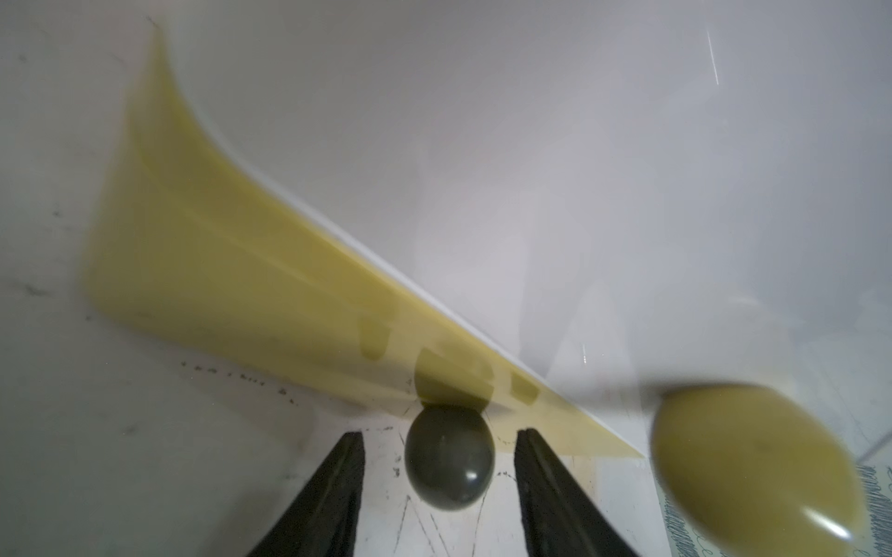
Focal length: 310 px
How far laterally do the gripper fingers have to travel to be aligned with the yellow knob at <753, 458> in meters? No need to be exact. right: 0.05
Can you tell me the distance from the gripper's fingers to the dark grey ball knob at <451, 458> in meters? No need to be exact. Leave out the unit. 0.01
